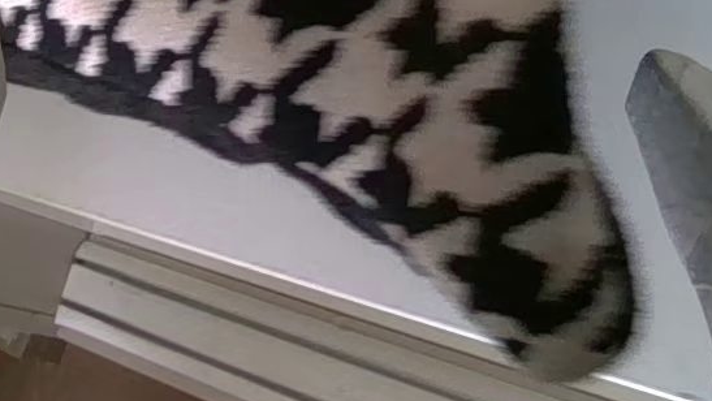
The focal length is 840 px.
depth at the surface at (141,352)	71.1 centimeters
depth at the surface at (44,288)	73.4 centimeters
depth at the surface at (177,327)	70.0 centimeters
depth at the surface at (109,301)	73.1 centimeters
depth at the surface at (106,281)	73.5 centimeters
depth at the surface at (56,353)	82.5 centimeters
